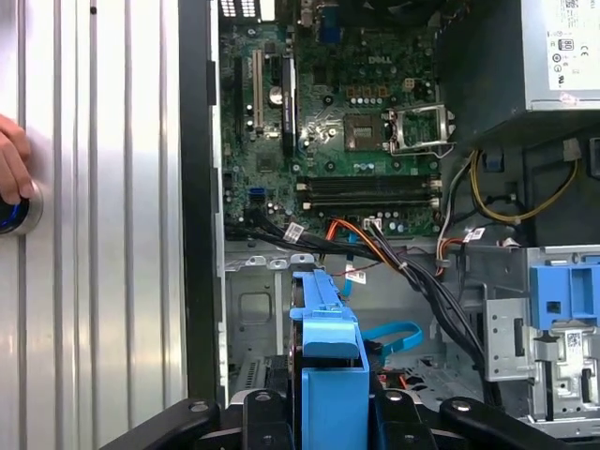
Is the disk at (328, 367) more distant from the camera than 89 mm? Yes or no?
yes
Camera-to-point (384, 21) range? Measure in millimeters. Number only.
371
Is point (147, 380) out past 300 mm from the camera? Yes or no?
yes
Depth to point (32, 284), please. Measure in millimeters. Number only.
416
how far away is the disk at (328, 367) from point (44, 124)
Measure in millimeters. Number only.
457
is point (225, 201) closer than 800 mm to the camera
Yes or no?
yes
